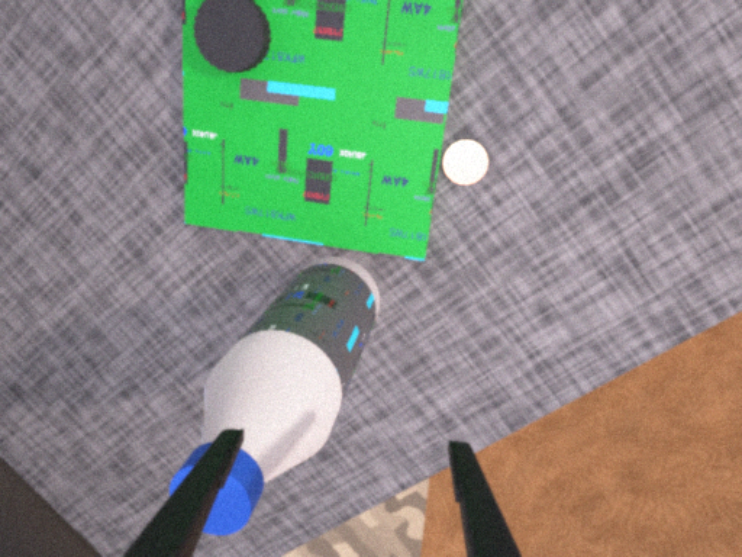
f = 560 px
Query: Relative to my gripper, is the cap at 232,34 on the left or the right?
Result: left
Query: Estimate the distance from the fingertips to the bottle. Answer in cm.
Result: 5.6 cm
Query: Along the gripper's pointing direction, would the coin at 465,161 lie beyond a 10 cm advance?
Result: yes
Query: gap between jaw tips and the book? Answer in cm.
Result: 20.0 cm
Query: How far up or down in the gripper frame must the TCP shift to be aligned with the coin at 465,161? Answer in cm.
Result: 6.6 cm up
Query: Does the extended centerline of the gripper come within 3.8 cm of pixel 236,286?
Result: no
